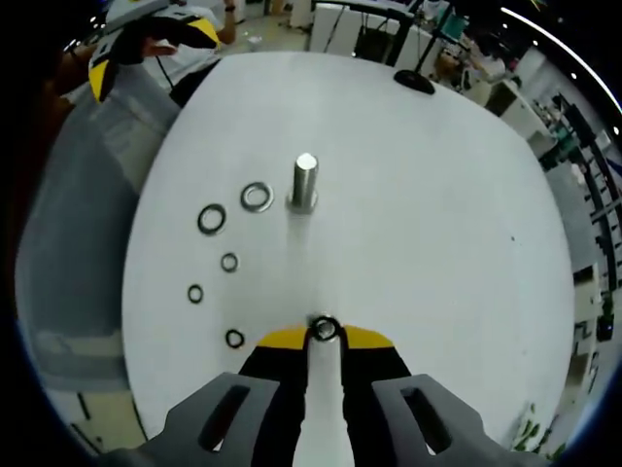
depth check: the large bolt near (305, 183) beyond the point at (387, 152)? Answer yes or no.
No.
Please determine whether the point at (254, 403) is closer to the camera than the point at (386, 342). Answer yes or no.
Yes.
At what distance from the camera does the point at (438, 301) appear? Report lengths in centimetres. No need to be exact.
20 cm.
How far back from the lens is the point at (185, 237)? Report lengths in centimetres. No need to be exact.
18 cm.
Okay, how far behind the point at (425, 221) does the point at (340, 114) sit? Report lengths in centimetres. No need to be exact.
4 cm.
